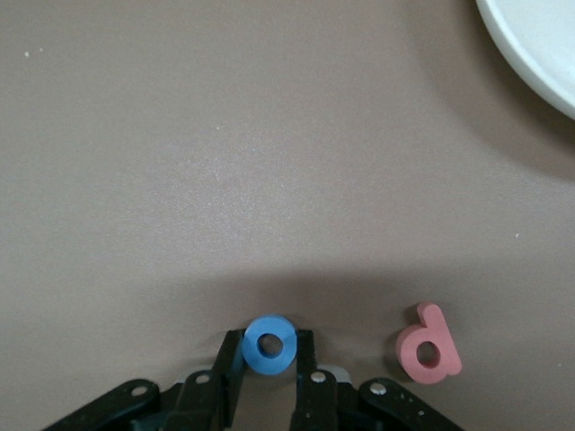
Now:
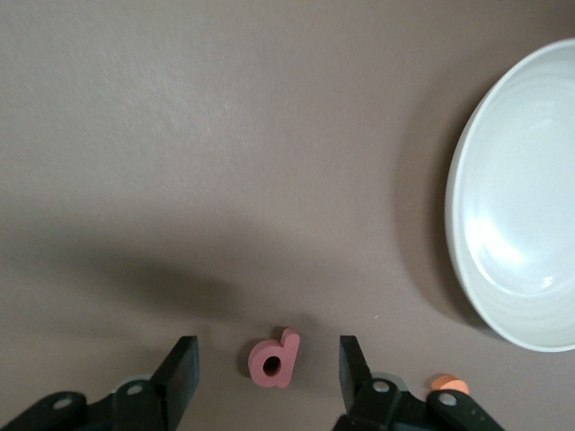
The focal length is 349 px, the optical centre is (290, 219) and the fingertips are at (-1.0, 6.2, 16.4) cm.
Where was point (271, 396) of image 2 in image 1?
[451, 390]
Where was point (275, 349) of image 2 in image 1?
[419, 333]
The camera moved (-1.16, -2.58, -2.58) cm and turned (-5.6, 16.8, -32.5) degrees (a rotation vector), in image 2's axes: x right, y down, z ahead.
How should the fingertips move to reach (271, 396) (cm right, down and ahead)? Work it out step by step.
In image 1: (451, 390)
Lens distortion: small
With the camera's turn undone = (451, 390) rotated by (5.6, -16.8, 32.5) degrees = (245, 371)
Disparity in x = 245 - 271 = -26 px
Pixels from centre = 245 - 290 = -45 px
Depth = (focal length · move right - pixels from centre · move ahead) / disparity = (349 · (-1.16) - (-45) · (-2.58)) / (-26) = (-404.84 - 116.1) / (-26) = -520.94 / (-26) = 20.0 cm
Right of the camera = (x - centre x) · depth / focal length = (271 - 290) · 20.0 / 349 = -1.1 cm
Down from the camera = (y - centre y) · depth / focal length = (396 - 219) · 20.0 / 349 = 10.1 cm
Offset = (right, down, depth) - fingertips = (-1.1, 10.1, 20.0) - (-1.0, 6.2, 16.4) = (-0.1, 3.9, 3.6) cm
Would the fingertips close on that exact spot? no
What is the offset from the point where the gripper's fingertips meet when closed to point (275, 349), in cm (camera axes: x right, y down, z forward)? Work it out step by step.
In image 1: (419, 333)
Lens distortion: small
With the camera's turn undone = (419, 333) rotated by (5.6, -16.8, 32.5) degrees = (249, 315)
Disparity in y = 315 - 349 = -34 px
Pixels from centre = 315 - 219 = 96 px
Depth = (focal length · move down - pixels from centre · move ahead) / disparity = (349 · (-2.58) - 96 · (-2.58)) / (-34) = (-900.42 - (-247.68)) / (-34) = -652.74 / (-34) = 19.2 cm
Right of the camera = (x - centre x) · depth / focal length = (275 - 290) · 19.2 / 349 = -0.8 cm
Down from the camera = (y - centre y) · depth / focal length = (349 - 219) · 19.2 / 349 = 7.2 cm
Offset = (right, down, depth) - fingertips = (-0.8, 7.2, 19.2) - (-1.0, 6.2, 16.4) = (0.2, 1.0, 2.8) cm
Would the fingertips close on that exact spot? no
